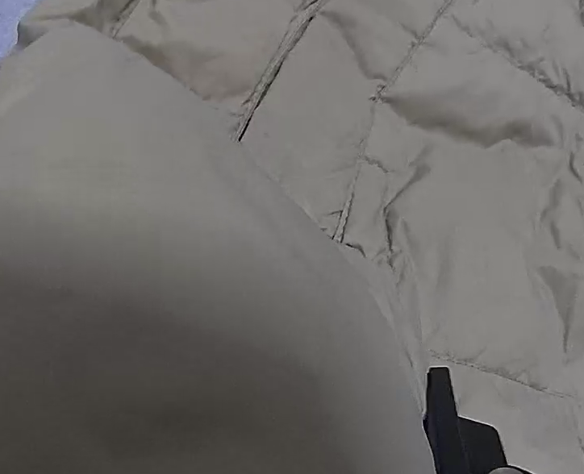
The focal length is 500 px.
Camera-to-pixel 529,321 range? Reply in plain English. Roughly 154 mm.
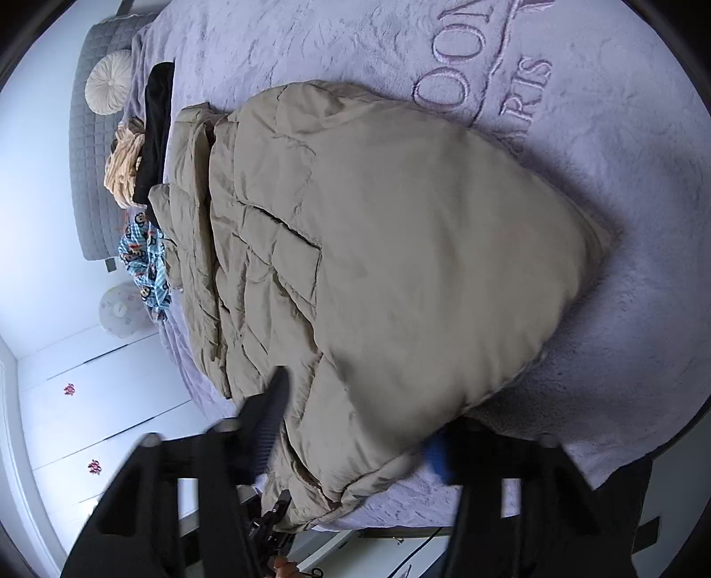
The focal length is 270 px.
Camera-to-pixel 128,379 range? Reply in plain English. Roughly 1596 mm.
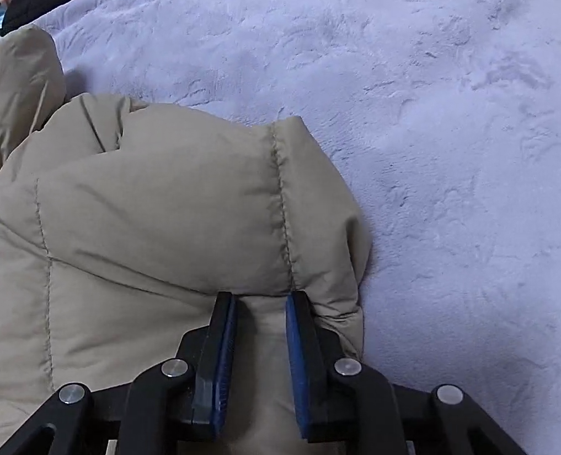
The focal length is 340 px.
Camera-to-pixel 426,280 range? Reply in plain English. Roughly 117 mm.
